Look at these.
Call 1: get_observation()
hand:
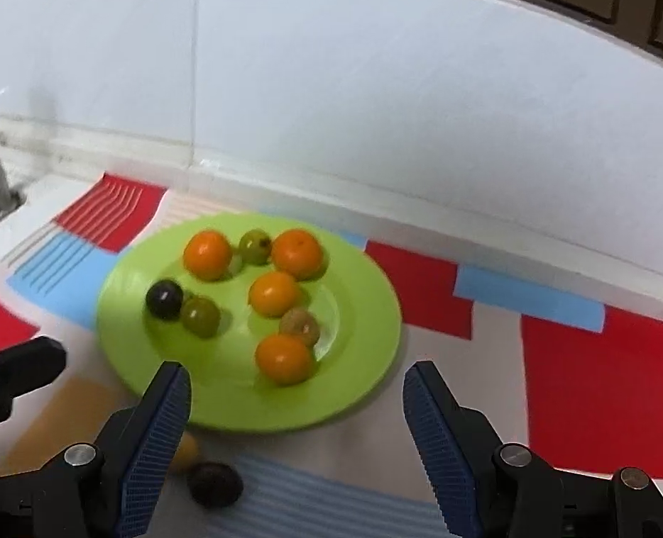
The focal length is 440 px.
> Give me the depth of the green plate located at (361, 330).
About 0.305 metres.
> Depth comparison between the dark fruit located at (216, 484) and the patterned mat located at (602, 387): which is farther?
Probably the patterned mat.
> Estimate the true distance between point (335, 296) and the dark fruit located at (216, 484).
They're about 0.177 metres apart.
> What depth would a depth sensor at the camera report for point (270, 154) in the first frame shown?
It's roughly 0.387 metres from the lens.
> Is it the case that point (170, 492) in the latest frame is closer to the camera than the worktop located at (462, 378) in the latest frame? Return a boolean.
true
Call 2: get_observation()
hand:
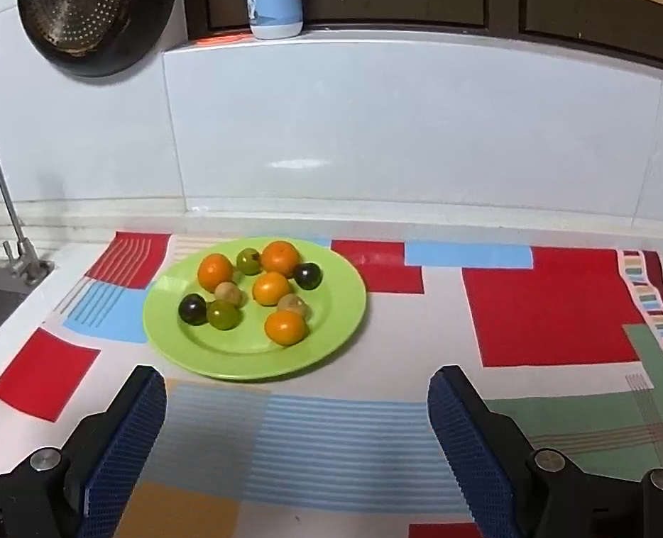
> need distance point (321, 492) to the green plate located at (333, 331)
It comes to 0.150 metres.
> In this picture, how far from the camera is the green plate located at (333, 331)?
Maybe 0.382 metres.
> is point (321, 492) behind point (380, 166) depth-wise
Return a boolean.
false
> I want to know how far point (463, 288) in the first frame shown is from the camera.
Depth: 0.368 metres.
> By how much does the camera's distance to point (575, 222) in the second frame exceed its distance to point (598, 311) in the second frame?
Close to 0.065 metres.
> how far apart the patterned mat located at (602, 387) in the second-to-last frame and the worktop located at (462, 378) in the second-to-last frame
0.132 metres or so.
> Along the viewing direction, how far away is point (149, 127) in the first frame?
I'd say 0.399 metres.
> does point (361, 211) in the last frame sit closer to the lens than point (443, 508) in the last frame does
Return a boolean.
false
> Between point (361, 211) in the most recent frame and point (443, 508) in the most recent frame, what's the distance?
Estimated: 0.340 metres.
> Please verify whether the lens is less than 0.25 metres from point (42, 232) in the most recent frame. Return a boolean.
false
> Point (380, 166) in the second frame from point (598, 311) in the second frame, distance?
About 0.293 metres, straight-line.
